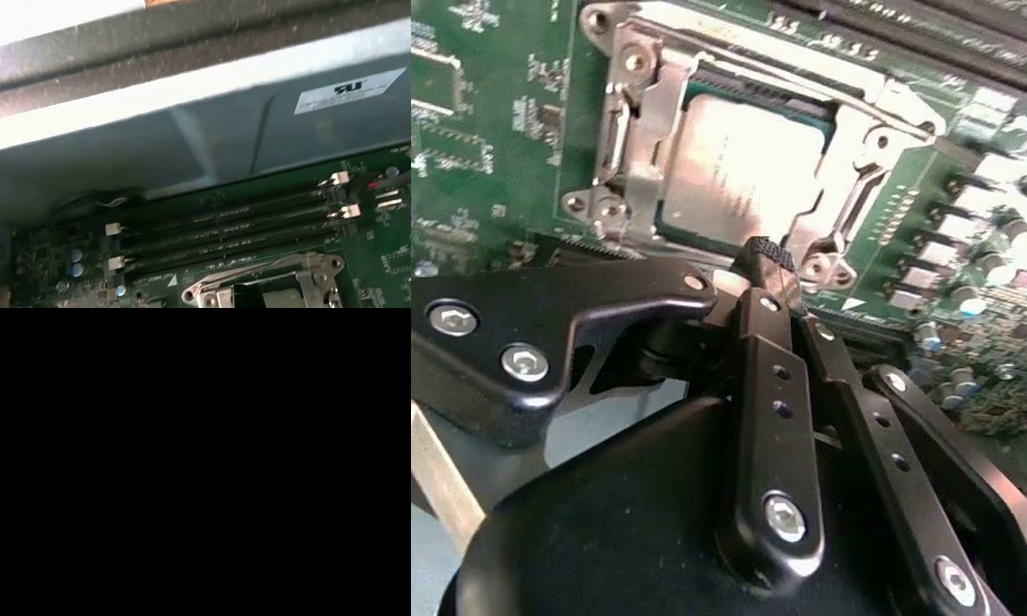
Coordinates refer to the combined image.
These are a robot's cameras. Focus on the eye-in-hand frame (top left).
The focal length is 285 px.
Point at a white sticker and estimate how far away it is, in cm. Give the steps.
Location: (350, 91)
Edge pixels: (296, 103), (394, 80)
Apparent size = sqrt((394 - 296)**2 + (103 - 80)**2) = 101 px
Actual size ~ 3.0 cm
Depth = focal length * actual size / apparent size = 285 * 3.0 / 101 = 8.5 cm
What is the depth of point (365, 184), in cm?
16.4
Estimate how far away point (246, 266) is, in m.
0.178
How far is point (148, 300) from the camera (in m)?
0.179
